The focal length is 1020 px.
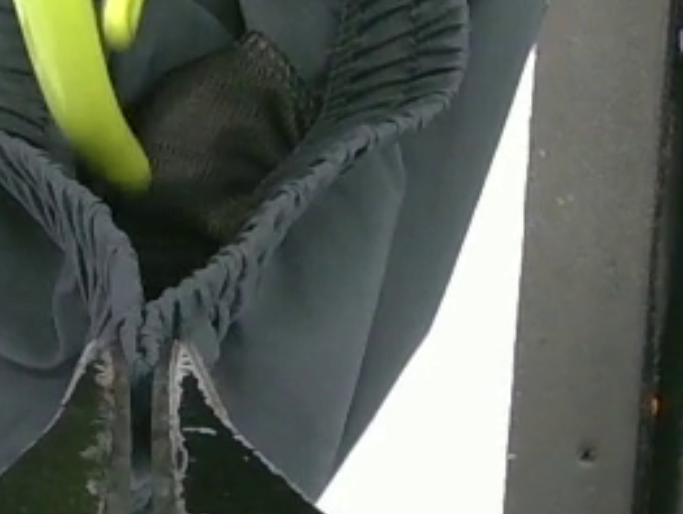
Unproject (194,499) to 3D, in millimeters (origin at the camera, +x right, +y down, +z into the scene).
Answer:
(-13, 21, 89)

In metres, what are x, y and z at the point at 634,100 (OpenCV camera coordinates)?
(0.074, -0.040, 0.279)

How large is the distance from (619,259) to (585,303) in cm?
1.4

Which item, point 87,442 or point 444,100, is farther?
point 444,100

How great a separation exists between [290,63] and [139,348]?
9.9 centimetres

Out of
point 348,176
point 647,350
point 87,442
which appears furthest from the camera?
point 647,350

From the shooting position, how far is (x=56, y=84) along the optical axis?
153 mm

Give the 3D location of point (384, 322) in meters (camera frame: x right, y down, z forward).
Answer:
(0.009, 0.015, 0.247)

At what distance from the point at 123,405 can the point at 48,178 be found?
0.06 meters

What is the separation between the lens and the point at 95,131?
166 mm

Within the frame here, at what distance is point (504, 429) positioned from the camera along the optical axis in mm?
277

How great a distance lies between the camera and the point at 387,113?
0.654 feet

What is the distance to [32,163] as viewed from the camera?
16.8cm

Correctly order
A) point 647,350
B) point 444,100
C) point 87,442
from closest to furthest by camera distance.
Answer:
point 87,442 → point 444,100 → point 647,350

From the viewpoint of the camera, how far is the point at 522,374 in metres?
0.28

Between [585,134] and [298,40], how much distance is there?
0.304 feet

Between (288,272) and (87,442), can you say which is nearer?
(87,442)

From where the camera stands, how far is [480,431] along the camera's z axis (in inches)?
10.89

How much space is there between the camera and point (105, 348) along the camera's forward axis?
0.455 feet

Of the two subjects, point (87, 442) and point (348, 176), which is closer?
point (87, 442)

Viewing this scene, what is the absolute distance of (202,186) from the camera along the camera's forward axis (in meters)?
0.21

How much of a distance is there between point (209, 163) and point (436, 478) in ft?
0.37

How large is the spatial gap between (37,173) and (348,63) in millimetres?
76
